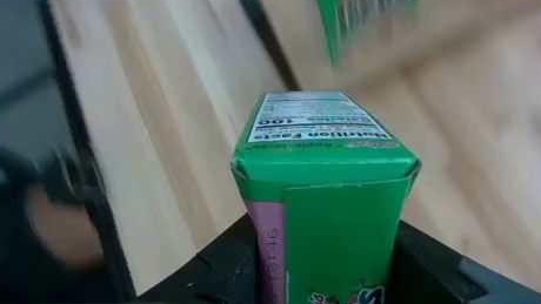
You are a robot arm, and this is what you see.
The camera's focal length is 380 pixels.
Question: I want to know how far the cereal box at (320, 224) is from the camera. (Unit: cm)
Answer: 7.9 cm

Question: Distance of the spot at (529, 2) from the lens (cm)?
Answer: 34.6 cm

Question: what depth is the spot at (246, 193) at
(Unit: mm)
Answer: 81 mm

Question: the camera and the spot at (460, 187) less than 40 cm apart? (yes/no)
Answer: yes

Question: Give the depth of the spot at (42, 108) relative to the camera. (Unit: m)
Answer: 0.466 m

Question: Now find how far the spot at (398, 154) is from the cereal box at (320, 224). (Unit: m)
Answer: 0.022 m

